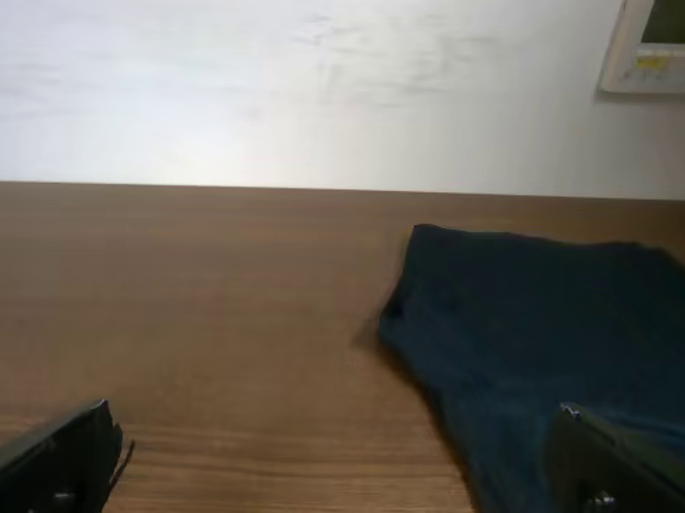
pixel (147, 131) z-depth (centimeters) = 57.5
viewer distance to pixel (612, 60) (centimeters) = 55.6
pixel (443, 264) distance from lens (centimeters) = 45.2
